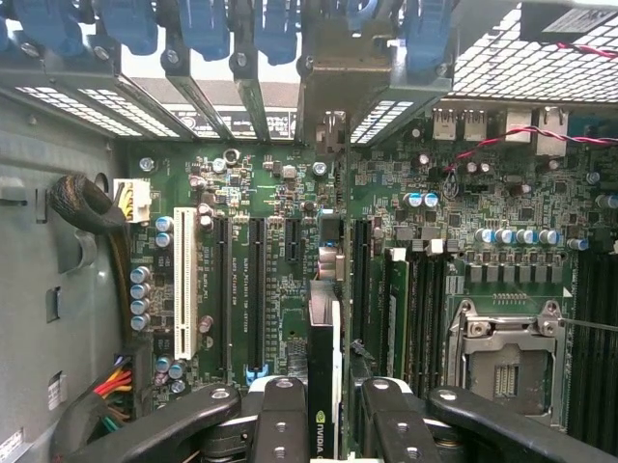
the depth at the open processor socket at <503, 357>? 23.5cm
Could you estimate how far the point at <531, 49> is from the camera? 13.3cm
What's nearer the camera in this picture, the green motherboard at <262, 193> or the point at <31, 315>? the point at <31, 315>
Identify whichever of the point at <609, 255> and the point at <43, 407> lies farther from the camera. the point at <609, 255>
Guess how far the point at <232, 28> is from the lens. 10.6cm
